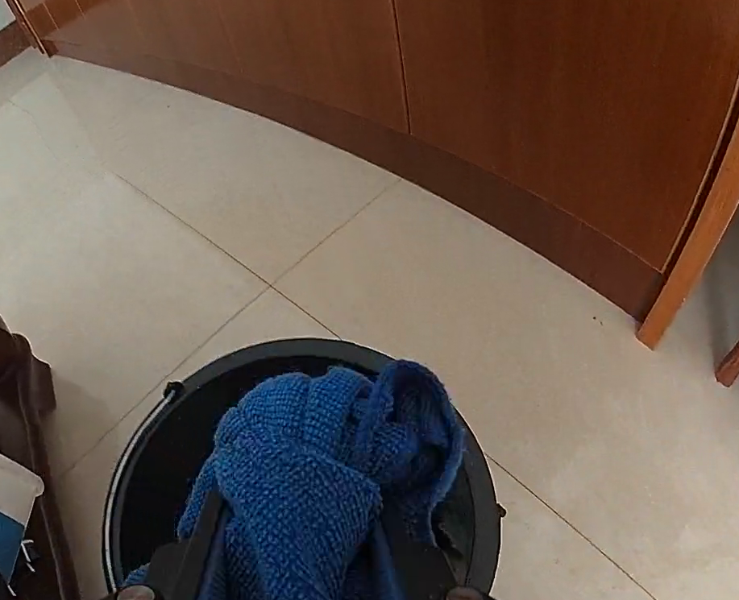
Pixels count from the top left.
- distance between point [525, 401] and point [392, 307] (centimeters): 20.7
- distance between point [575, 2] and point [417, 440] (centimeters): 43.9
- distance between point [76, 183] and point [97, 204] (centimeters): 14.1
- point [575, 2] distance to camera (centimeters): 36.6
